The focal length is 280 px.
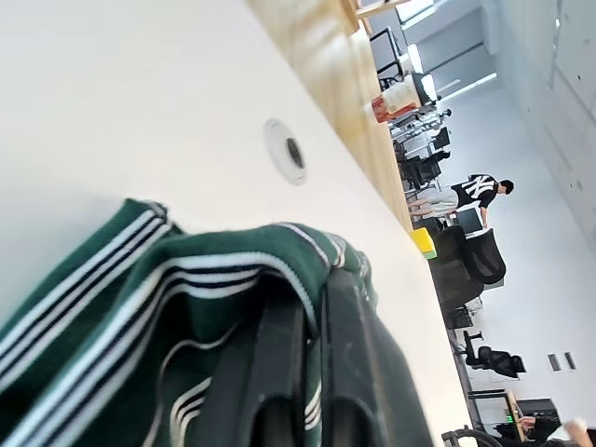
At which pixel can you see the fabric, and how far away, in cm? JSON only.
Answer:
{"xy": [140, 306], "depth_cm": 6.6}

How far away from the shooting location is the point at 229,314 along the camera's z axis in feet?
0.24

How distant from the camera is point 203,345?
2.99 inches

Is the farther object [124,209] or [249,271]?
[124,209]

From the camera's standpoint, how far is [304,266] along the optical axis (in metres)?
0.07

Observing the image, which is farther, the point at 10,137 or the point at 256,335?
the point at 10,137

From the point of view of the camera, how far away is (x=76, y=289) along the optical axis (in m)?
0.08

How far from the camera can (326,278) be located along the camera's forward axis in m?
0.08

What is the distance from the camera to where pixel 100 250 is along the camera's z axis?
0.09 m

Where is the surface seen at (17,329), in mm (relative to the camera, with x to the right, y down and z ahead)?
(-83, 25, 80)

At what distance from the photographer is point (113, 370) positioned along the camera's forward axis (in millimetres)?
64

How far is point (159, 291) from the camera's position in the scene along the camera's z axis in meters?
0.07

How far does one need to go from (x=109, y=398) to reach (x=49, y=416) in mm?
11

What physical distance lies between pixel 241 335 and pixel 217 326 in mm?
14

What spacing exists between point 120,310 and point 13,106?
0.09 metres

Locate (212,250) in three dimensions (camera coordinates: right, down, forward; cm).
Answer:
(-2.3, 0.2, 7.1)
